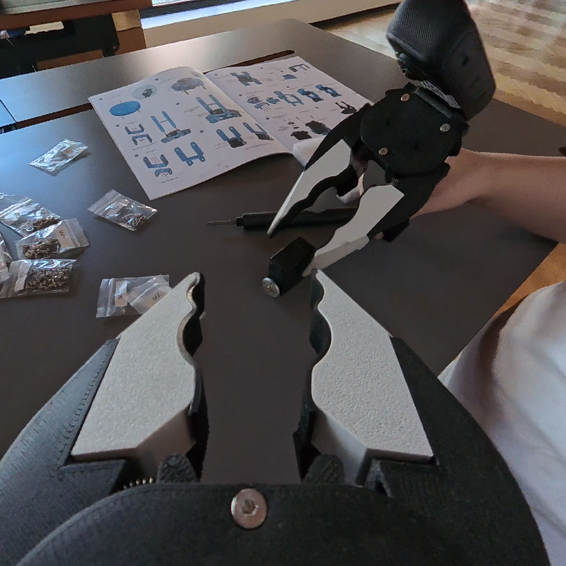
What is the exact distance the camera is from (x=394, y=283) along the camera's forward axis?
30.7cm

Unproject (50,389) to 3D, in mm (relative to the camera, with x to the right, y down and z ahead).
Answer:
(-176, 81, 206)

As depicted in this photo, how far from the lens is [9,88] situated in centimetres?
46.7

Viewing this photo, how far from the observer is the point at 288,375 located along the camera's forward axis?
236mm

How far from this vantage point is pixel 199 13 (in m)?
3.137

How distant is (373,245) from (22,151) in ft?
1.505

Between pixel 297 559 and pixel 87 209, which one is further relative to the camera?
pixel 87 209

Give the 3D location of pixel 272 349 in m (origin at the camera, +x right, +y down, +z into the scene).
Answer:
(-0.011, 0.057, 0.248)

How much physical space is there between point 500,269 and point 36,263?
1.525ft

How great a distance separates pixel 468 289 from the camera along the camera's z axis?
1.022 feet

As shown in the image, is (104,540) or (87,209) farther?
(87,209)

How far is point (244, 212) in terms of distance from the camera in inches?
13.62

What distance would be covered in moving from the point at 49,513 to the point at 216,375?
0.185 m

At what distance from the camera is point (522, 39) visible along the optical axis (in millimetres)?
4505

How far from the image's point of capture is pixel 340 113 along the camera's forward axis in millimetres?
510

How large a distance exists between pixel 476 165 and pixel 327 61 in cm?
49.3

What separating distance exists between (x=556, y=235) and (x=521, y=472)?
0.808 ft

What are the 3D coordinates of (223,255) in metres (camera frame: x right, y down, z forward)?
(-0.063, -0.027, 0.306)

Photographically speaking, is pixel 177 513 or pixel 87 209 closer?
pixel 177 513

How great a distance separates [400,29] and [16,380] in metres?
0.340

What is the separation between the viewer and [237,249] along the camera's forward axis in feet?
1.023
